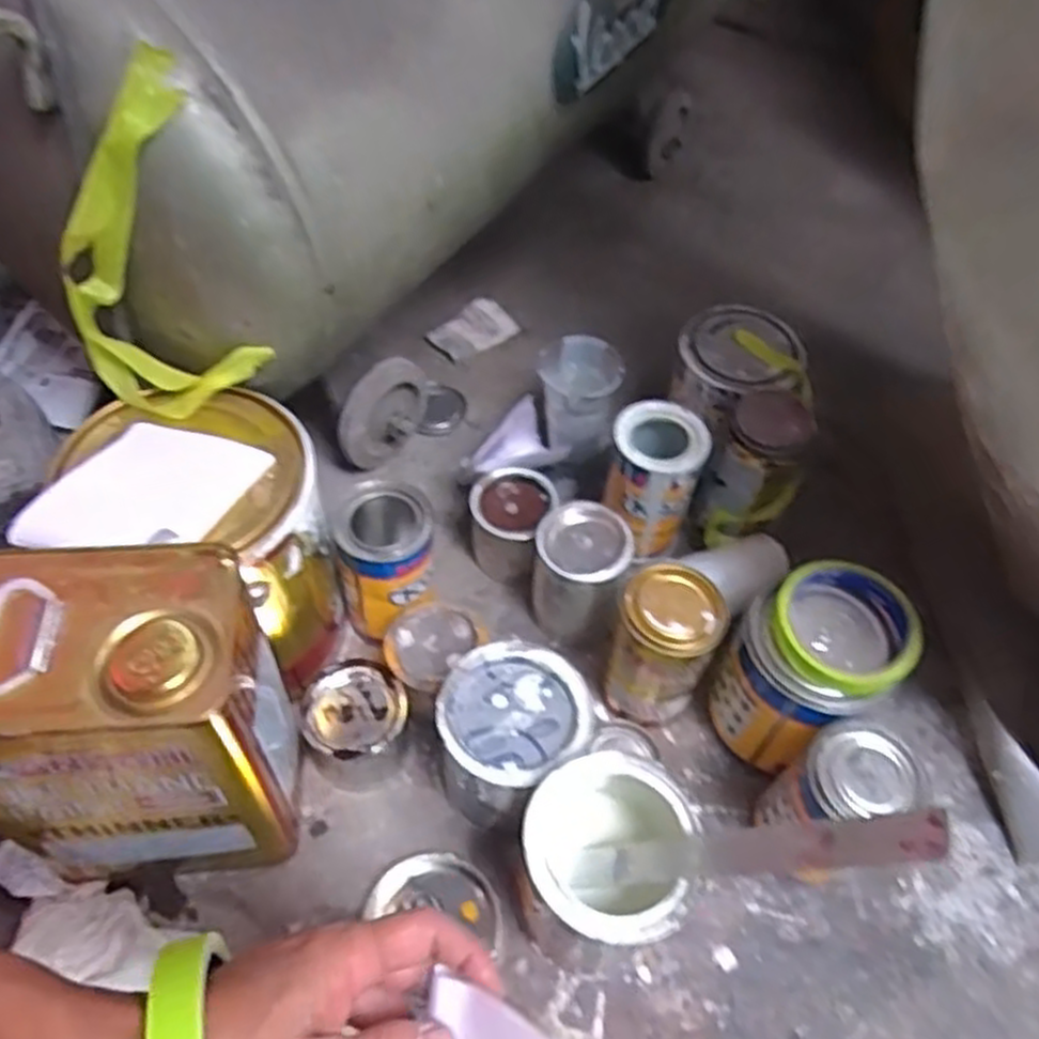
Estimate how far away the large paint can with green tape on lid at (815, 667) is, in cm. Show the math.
Edges: (716, 735), (897, 586)
Real size: about 16.9 cm
Apparent size = sqrt((897 - 716)^2 + (735 - 586)^2) = 234 px
Focal length: about 850 px
Depth = focal length * real size / apparent size = 850 * 16.9 / 234 = 61.4 cm
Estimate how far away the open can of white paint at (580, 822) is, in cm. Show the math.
Edges: (591, 753), (591, 972)
Real size: about 14.0 cm
Apparent size = 972 - 753 = 219 px
Depth = focal length * real size / apparent size = 850 * 14.0 / 219 = 54.3 cm
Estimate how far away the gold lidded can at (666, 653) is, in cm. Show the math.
Edges: (694, 569), (620, 715)
Real size: about 12.0 cm
Apparent size = sqrt((694 - 620)^2 + (715 - 569)^2) = 164 px
Depth = focal length * real size / apparent size = 850 * 12.0 / 164 = 62.2 cm
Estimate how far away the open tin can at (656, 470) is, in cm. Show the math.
Edges: (692, 412), (636, 559)
Real size: about 13.2 cm
Apparent size = sqrt((692 - 636)^2 + (559 - 412)^2) = 157 px
Depth = focal length * real size / apparent size = 850 * 13.2 / 157 = 71.5 cm
